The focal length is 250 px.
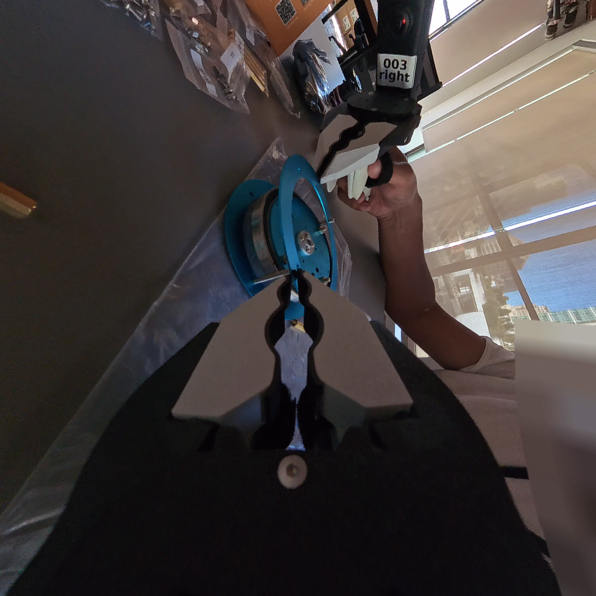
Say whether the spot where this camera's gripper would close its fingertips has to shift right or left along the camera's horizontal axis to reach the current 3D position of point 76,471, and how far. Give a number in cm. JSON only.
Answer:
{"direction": "left", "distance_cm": 7.9}

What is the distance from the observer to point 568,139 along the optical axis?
2346 millimetres

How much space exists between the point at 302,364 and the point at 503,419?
0.347 metres

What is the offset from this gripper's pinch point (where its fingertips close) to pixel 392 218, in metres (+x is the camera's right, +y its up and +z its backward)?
(0.143, 0.105, -0.226)

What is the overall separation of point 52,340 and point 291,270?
4.21 inches

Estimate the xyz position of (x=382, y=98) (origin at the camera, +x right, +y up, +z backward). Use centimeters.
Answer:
(9.0, 21.3, -26.7)

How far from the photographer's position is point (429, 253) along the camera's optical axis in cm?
238.8

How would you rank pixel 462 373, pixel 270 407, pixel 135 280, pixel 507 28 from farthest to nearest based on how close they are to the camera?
1. pixel 507 28
2. pixel 462 373
3. pixel 135 280
4. pixel 270 407

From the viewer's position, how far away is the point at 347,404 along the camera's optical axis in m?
0.067

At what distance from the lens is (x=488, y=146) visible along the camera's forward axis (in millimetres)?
3048

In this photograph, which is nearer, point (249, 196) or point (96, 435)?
point (96, 435)

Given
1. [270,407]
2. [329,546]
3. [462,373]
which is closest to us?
[329,546]

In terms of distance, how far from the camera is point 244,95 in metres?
0.223

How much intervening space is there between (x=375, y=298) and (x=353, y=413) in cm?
34.5

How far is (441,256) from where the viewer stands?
2.275 metres

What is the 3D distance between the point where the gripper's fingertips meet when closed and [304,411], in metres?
0.104

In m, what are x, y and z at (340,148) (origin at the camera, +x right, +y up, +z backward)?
(0.040, 0.141, -0.237)

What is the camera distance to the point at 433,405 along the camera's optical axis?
0.067 m

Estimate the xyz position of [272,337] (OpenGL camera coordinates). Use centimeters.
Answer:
(-1.0, -1.5, -9.7)

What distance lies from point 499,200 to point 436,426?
3075 mm

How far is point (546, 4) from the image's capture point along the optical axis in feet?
12.385

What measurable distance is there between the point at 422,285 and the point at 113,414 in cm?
45.4

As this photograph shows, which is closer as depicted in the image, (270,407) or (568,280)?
(270,407)

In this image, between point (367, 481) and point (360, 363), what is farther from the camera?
point (360, 363)

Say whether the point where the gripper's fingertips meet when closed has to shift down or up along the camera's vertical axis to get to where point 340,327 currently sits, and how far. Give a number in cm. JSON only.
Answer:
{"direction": "down", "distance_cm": 2.5}

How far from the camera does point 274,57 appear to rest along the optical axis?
27.9cm

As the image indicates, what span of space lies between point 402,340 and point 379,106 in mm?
1069
